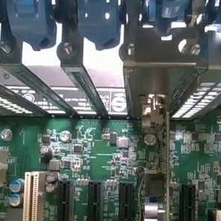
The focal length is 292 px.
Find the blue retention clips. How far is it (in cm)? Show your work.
Position in the image: (104, 6)
Opposite edges: (78, 12), (117, 10)
Apparent size = sqrt((117 - 78)^2 + (12 - 10)^2) = 39 px
Actual size: about 1.1 cm
Distance = focal length * actual size / apparent size = 292 * 1.1 / 39 = 8.2 cm
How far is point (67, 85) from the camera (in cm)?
12.7
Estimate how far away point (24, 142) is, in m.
0.204
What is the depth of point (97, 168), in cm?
20.1
